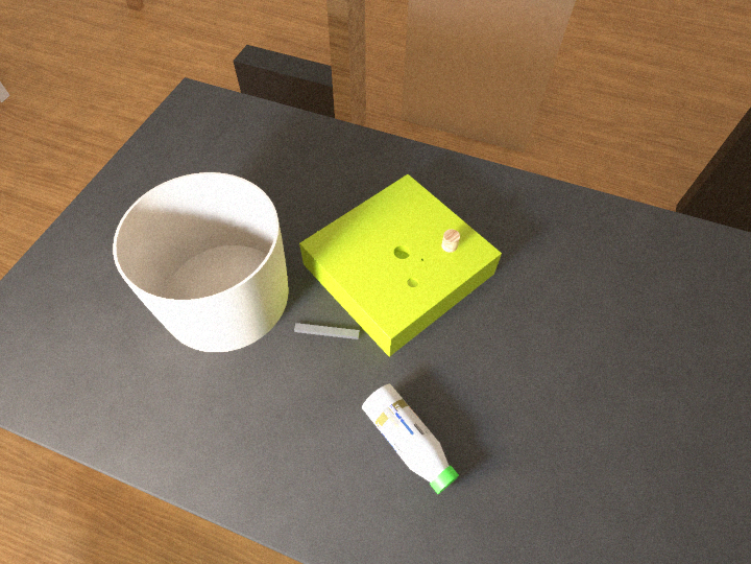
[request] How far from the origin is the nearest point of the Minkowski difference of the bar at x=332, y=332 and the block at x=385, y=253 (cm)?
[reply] 0.7
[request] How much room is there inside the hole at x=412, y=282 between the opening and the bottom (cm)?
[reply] 0.4
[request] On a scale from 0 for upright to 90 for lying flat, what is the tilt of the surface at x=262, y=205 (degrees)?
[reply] 2
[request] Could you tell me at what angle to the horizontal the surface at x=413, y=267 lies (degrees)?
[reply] 0
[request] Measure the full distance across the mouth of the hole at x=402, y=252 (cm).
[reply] 2.2
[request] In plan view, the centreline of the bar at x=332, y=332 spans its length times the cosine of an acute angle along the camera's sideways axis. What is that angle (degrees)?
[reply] 7
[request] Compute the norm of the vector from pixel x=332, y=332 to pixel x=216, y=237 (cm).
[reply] 21.9
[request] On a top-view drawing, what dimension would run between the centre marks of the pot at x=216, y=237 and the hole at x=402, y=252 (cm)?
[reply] 24.1
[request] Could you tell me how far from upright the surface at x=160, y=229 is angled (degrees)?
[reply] 3
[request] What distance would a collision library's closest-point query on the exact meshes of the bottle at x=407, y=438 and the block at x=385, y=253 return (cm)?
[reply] 4.7
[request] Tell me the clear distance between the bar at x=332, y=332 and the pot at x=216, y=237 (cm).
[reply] 2.4
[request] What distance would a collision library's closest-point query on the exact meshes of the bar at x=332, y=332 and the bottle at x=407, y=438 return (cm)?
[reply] 8.2
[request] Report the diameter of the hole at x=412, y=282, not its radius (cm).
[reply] 1.5
